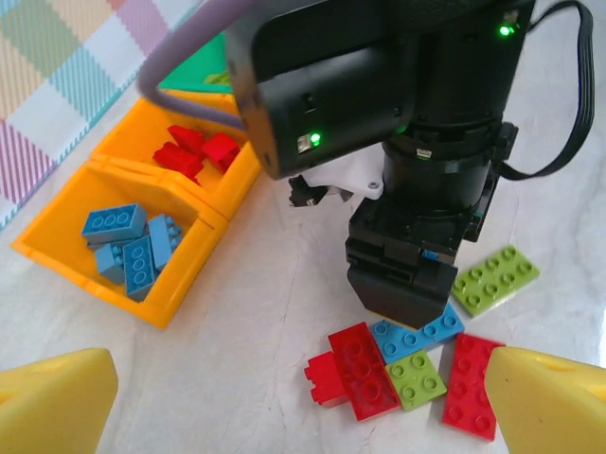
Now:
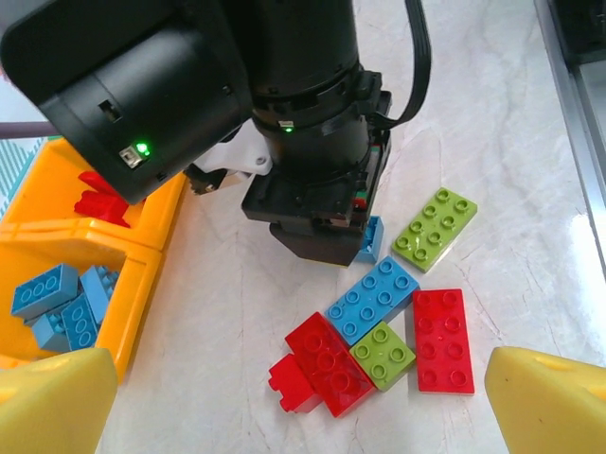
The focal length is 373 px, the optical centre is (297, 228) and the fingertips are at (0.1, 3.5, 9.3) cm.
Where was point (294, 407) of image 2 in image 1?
[322, 400]
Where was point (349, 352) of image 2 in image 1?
[385, 367]
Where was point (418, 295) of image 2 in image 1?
[464, 338]
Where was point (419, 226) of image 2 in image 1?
[480, 274]
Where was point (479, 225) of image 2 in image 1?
[536, 291]
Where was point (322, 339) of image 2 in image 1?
[362, 348]
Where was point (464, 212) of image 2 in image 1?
[525, 274]
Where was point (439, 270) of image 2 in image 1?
[487, 320]
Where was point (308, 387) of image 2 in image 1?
[340, 386]
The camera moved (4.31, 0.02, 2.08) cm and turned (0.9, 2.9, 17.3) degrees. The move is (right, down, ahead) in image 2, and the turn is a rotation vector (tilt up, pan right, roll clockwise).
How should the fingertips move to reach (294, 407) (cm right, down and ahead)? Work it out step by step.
Same point in image 1: (322, 400)
Lens distortion: small
Without the rotation = (322, 400) rotated by (-0.9, -2.9, -17.3) degrees = (354, 394)
Parallax in x = 354 − 294 = 60 px
Pixels from centre = 354 − 297 = 57 px
Depth = (focal length × move right − pixels from centre × move ahead) / parallax = (373 × 4.31 − 57 × 2.08) / 60 = (1607.63 − 118.56) / 60 = 1489.07 / 60 = 24.8 cm
Right of the camera = (x − centre x) × depth / focal length = (294 − 297) × 24.8 / 373 = -0.2 cm
Down from the camera = (y − centre y) × depth / focal length = (407 − 228) × 24.8 / 373 = 11.9 cm
From the fingertips = (right, down, depth) − fingertips = (-0.2, 11.9, 24.8) − (0.1, 3.5, 9.3) = (-0.3, 8.4, 15.5) cm
If I closed now, would that point be between the fingertips? no
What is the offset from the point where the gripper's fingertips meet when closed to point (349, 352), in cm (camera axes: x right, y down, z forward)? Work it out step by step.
Same point in image 1: (385, 367)
Lens distortion: small
Without the rotation = (385, 367) rotated by (-0.9, -2.9, -17.3) degrees = (404, 342)
Parallax in x = 404 − 349 = 55 px
Pixels from centre = 404 − 297 = 107 px
Depth = (focal length × move right − pixels from centre × move ahead) / parallax = (373 × 4.31 − 107 × 2.08) / 55 = (1607.63 − 222.56) / 55 = 1385.07 / 55 = 25.2 cm
Right of the camera = (x − centre x) × depth / focal length = (349 − 297) × 25.2 / 373 = 3.5 cm
Down from the camera = (y − centre y) × depth / focal length = (352 − 228) × 25.2 / 373 = 8.4 cm
From the fingertips = (right, down, depth) − fingertips = (3.5, 8.4, 25.2) − (0.1, 3.5, 9.3) = (3.4, 4.9, 15.9) cm
If I closed now, would that point be between the fingertips? no
